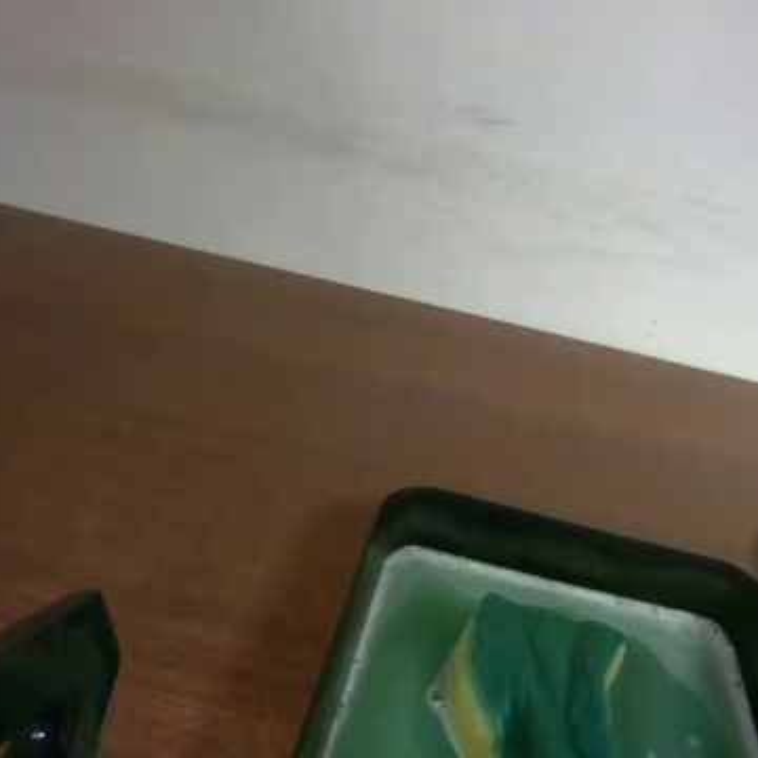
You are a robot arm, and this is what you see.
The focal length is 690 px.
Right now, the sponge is 0.191 m from the gripper tips.
